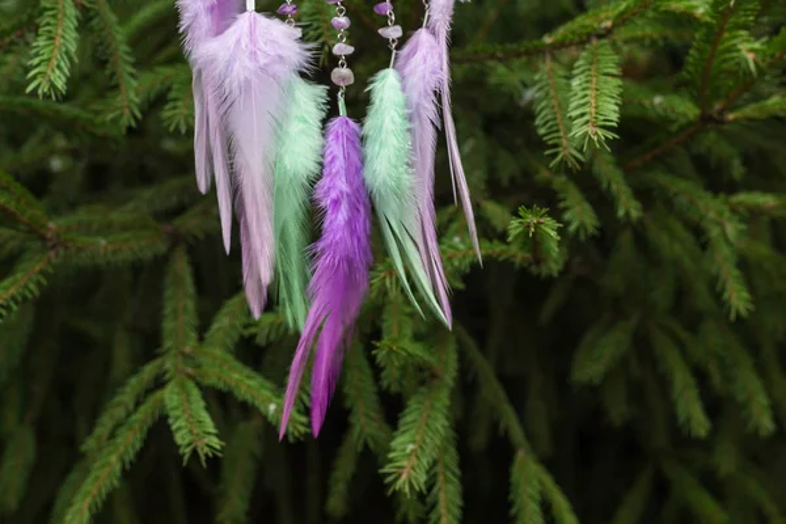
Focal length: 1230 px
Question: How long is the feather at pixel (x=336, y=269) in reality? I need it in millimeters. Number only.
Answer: 131

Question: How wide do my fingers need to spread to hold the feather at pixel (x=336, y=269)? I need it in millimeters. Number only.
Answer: 22

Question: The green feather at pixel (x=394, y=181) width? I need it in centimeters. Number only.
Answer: 2.0

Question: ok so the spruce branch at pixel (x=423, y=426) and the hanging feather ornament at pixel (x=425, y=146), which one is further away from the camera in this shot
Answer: spruce branch

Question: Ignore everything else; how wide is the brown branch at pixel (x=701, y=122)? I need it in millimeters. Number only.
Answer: 7

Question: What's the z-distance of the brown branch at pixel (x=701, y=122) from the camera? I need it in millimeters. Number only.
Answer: 659

